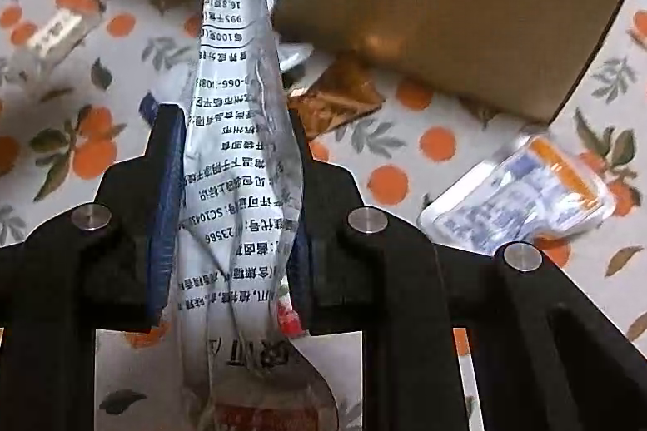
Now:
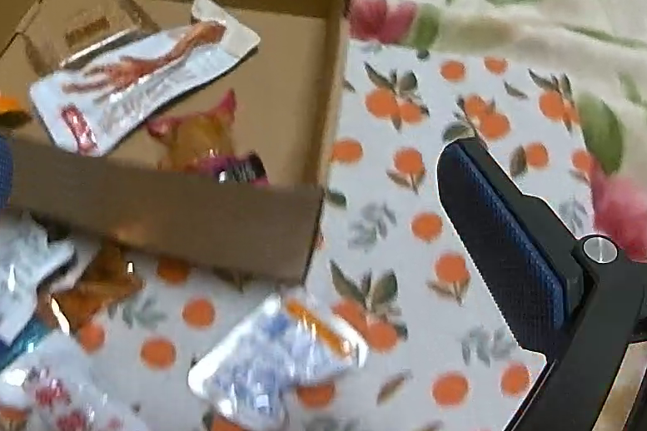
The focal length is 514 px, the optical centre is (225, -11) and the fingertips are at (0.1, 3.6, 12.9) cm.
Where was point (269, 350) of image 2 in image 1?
[516, 190]
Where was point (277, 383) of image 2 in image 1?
[524, 226]
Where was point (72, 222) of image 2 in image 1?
[311, 22]
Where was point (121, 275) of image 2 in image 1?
[358, 90]
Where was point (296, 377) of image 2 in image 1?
[544, 223]
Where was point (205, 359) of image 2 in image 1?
[440, 198]
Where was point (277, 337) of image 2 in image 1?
[524, 178]
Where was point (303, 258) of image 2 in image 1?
[565, 89]
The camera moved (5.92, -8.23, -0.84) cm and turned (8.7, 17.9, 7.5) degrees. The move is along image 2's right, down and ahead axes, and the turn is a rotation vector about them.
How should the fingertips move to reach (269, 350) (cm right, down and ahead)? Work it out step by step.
Same point in image 1: (516, 190)
Lens distortion: too large to triangulate
Depth ≈ 22.4 cm
Right of the camera ≈ 2.4 cm
Down from the camera ≈ 19.3 cm
Offset = (right, down, depth) − fingertips = (2.4, 19.3, 22.4) − (0.1, 3.6, 12.9) = (2.3, 15.7, 9.5) cm
Between the fingers? no
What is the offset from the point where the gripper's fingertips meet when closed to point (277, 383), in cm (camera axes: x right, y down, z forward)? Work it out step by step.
Same point in image 1: (524, 226)
Lens distortion: too large to triangulate
Depth ≈ 20.5 cm
Right of the camera ≈ 2.7 cm
Down from the camera ≈ 20.2 cm
Offset = (right, down, depth) − fingertips = (2.7, 20.2, 20.5) − (0.1, 3.6, 12.9) = (2.6, 16.6, 7.6) cm
Between the fingers? no
